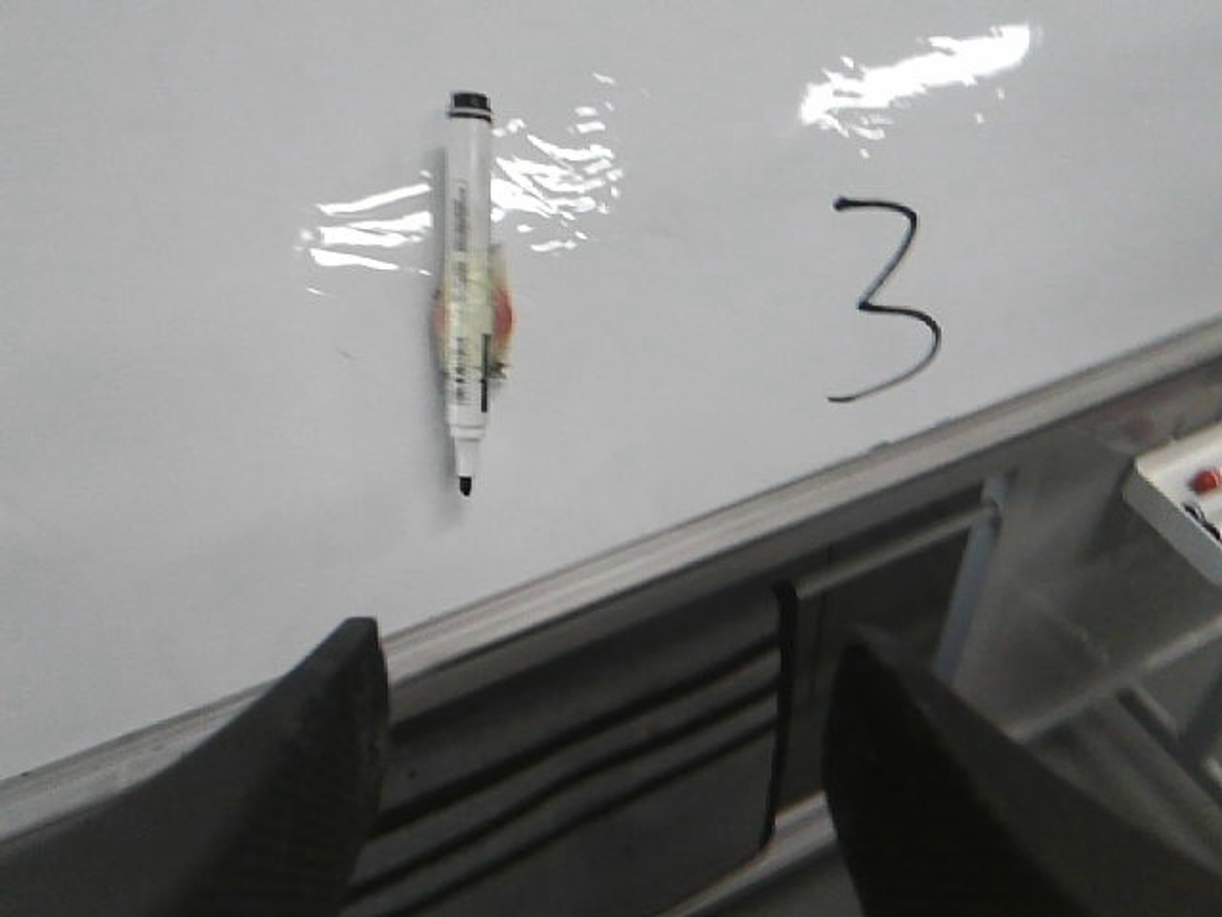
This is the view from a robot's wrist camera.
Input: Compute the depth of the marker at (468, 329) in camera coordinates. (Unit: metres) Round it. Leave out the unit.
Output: 0.33
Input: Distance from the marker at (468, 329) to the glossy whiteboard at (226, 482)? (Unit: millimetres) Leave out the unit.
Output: 98
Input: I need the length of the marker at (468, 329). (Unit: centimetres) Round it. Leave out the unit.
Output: 14
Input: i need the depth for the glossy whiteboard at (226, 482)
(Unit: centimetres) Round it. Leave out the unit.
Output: 33
